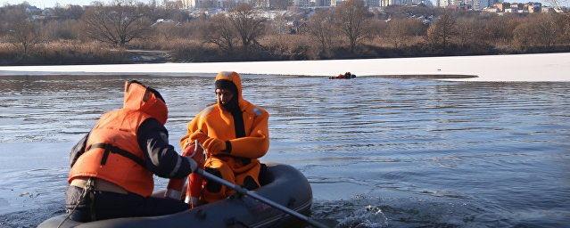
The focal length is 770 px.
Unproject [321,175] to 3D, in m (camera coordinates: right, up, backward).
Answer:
(0.41, -0.69, -8.58)

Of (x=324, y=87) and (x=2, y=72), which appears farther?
(x=2, y=72)

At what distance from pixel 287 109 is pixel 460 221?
9.29 metres

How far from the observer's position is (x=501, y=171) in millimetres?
8586

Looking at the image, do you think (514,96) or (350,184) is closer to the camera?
(350,184)

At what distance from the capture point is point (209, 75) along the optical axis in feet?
106

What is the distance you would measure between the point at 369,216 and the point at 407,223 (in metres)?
0.37

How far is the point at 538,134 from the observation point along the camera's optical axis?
1123 cm

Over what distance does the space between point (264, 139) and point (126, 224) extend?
1756 mm

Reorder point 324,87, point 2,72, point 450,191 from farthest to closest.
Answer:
point 2,72, point 324,87, point 450,191

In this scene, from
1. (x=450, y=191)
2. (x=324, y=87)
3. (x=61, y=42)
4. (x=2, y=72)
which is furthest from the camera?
(x=61, y=42)

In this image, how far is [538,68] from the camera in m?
29.0

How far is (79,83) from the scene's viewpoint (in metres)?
28.1

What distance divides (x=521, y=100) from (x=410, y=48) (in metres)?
34.3

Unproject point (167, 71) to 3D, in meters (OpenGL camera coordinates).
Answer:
(-5.54, 1.99, -36.06)

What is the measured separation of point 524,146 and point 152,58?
40.0 meters

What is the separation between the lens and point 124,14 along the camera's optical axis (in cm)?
5866

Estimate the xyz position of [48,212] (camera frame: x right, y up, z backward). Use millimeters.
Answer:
(-2201, -918, -7141)

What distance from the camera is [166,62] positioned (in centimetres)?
4731

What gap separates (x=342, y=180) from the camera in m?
8.34

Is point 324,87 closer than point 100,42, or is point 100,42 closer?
point 324,87

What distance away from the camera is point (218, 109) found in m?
6.41

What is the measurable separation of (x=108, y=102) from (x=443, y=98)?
26.4 ft
